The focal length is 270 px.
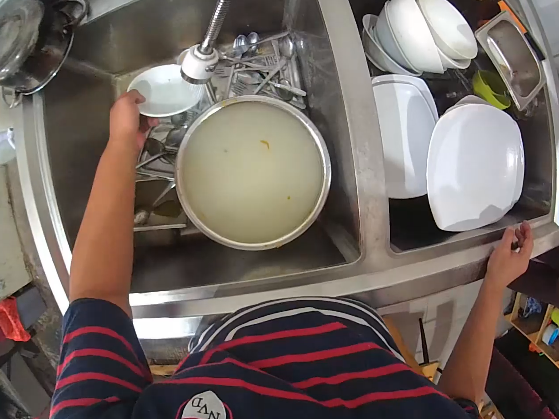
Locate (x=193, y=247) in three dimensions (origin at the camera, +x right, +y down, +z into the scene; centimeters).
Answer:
(-19.1, 8.3, 58.7)

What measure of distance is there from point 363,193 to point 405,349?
3.707ft

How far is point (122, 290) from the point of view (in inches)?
12.81

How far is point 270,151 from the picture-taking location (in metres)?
0.466

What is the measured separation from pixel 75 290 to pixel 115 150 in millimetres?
211

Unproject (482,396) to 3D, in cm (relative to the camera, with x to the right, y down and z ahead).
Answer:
(36.1, 30.7, 28.6)

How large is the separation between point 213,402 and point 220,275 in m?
0.400

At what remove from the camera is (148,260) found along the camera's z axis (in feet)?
1.981

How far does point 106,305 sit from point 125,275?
0.062m

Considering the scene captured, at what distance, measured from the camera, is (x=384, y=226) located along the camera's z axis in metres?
0.398

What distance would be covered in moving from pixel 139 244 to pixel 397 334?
4.403ft

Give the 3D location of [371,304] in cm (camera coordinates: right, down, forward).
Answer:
(14.9, 14.9, 40.1)

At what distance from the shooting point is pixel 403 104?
0.462m

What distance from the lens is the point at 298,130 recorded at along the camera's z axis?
17.84 inches

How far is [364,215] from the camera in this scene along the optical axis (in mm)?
391

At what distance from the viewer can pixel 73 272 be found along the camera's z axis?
28.7 centimetres

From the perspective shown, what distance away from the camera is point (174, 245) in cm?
59.3
